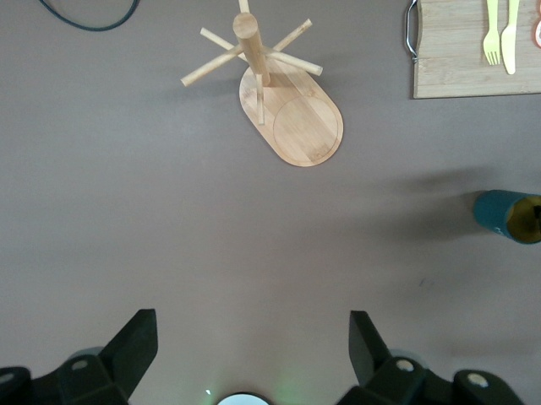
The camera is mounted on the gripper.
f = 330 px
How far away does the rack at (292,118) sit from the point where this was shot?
60.0 cm
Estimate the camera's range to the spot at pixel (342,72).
59.2 cm
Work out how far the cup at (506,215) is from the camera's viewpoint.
53.3 cm
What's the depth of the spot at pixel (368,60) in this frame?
58.6 cm
